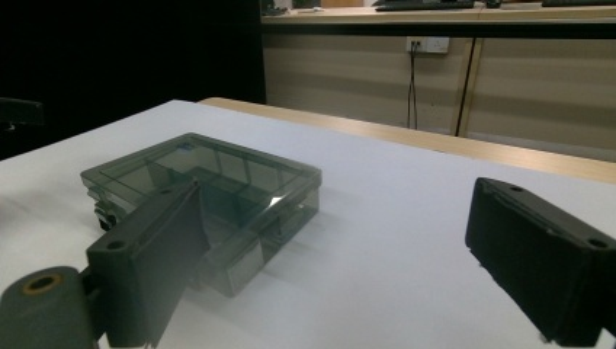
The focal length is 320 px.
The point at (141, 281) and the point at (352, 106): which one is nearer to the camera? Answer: The nearer one is the point at (141, 281).
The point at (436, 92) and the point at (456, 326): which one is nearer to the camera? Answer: The nearer one is the point at (456, 326).
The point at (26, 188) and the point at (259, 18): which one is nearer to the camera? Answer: The nearer one is the point at (26, 188).
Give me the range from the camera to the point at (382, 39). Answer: It's 1.45 metres away.
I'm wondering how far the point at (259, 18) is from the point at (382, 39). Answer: Somewhere around 0.56 metres.
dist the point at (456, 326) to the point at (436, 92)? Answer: Around 1.44 metres, point to point.
